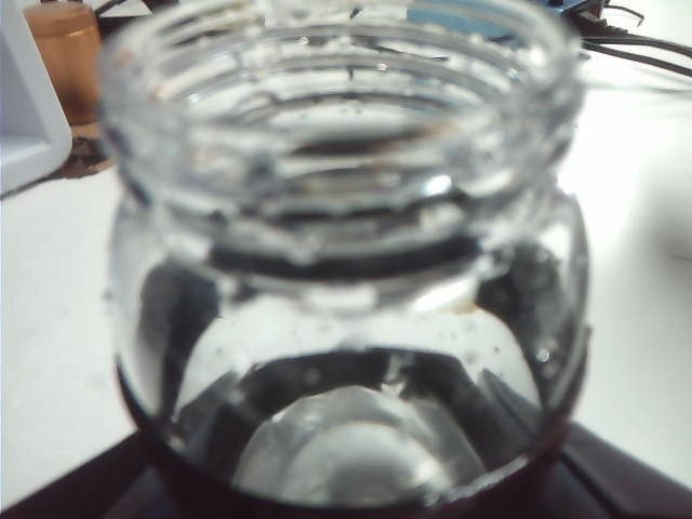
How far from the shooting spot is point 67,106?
311 millimetres

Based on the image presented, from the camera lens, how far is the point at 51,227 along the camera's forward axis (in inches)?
9.29

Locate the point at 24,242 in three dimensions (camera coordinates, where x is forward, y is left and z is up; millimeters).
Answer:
(229, 154, 8)

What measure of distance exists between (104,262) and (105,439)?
8.7cm

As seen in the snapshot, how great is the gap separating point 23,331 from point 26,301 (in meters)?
0.017

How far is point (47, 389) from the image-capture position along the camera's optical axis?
174 mm

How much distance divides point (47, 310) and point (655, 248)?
0.860 ft

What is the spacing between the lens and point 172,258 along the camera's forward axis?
215mm

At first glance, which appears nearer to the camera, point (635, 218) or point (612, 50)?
point (635, 218)

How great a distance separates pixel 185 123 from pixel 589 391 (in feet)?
0.842

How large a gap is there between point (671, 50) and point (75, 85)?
435mm

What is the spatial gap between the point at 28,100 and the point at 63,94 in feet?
0.232

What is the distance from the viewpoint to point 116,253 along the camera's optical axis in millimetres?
222

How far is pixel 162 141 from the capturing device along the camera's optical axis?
0.928 feet

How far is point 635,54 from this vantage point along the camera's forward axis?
1.256 ft

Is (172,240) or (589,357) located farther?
(172,240)

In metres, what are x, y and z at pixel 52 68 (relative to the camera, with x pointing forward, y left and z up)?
(0.294, 0.181, 0.115)

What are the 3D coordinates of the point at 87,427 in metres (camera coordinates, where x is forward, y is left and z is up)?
(0.163, 0.088, -0.055)

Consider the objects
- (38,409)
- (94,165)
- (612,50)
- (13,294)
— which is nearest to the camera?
(38,409)

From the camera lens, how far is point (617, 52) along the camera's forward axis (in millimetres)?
387

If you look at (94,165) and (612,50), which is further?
(612,50)

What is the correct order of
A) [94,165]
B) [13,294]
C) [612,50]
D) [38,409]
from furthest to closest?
[612,50]
[94,165]
[13,294]
[38,409]

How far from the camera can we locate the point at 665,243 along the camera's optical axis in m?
0.224
